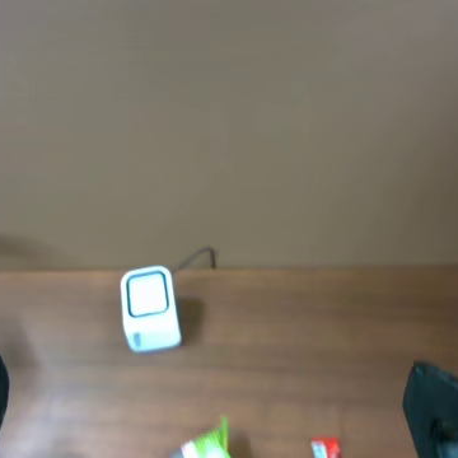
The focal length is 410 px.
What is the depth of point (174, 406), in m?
0.63
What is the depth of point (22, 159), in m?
0.73
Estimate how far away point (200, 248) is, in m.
0.82
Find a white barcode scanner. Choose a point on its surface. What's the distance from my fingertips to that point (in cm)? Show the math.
Where the fingertips would meet: at (205, 379), depth ≈ 9.5 cm
White barcode scanner: at (146, 285), depth ≈ 72.2 cm
Ahead = object depth - fingertip depth = 72.2 - 9.5 = 62.7 cm
Right of the fingertips ≈ -10.3 cm
Down from the fingertips ≈ 6.6 cm
Distance = √(ahead² + right² + down²) = √(62.7² + (-10.3)² + 6.6²) = 63.9 cm
